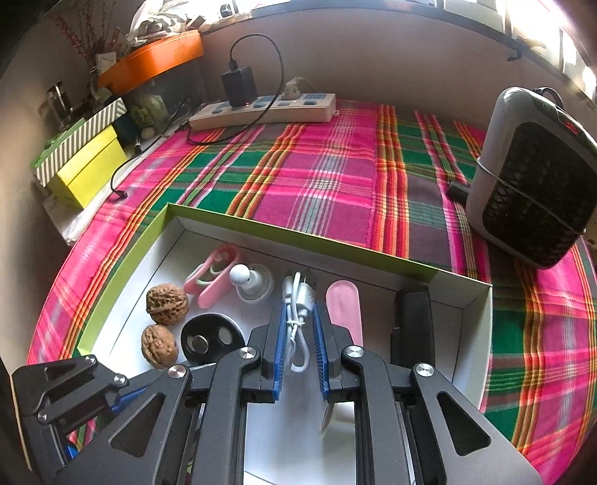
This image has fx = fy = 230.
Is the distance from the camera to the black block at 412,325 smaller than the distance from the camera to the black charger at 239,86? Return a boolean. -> true
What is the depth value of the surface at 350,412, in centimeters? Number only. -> 10.0
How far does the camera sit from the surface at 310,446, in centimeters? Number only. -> 9.1
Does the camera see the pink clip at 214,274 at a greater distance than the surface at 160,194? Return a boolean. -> false
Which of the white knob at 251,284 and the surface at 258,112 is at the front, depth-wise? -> white knob at 251,284
